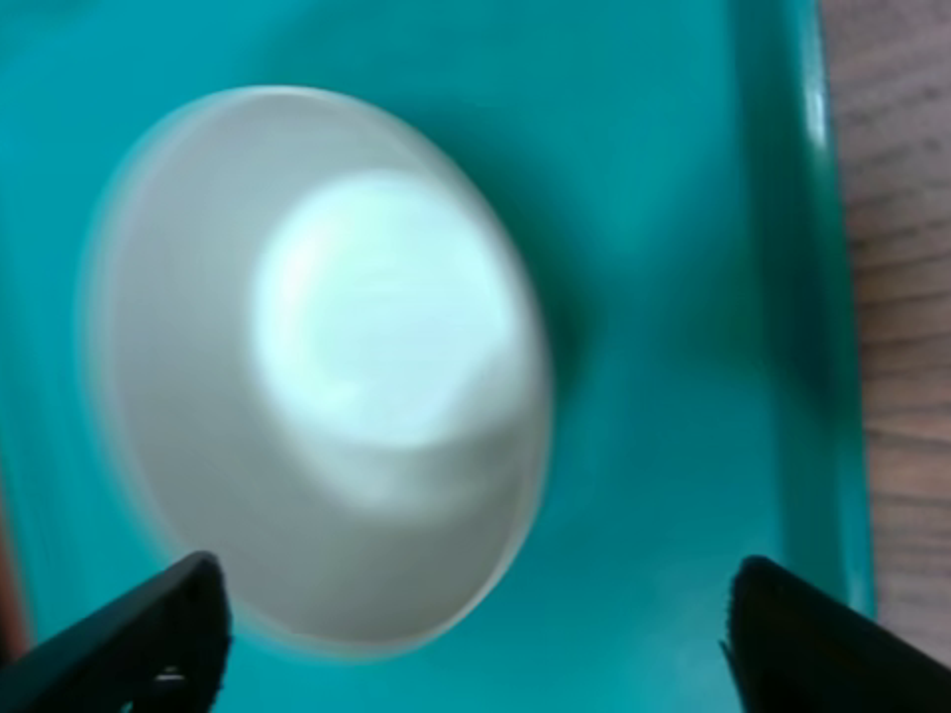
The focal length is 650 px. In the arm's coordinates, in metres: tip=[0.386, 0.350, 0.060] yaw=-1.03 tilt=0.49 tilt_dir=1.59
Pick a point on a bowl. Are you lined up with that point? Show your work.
Bowl: pixel (323, 357)
Where the gripper would land: (590, 456)
Offset right in the image ≈ -0.070 m
Offset up in the image ≈ 0.020 m
Image right, in the arm's axes = (cos(yaw), sin(yaw)) = (cos(-1.03), sin(-1.03)) = (0.515, -0.857)
Image up, in the arm's axes = (-sin(yaw), cos(yaw)) = (0.857, 0.515)
Move = offset right × image right + offset up × image up = -0.070 × (0.515, -0.857) + 0.020 × (0.857, 0.515) = (-0.019, 0.070) m
Goal = tip + move = (0.386, 0.350) + (-0.019, 0.070) = (0.367, 0.420) m
Length of the move = √((-0.019)² + 0.070²) = 0.073 m
Lined up (within 0.02 m)? 0.073 ≥ 0.02, so no
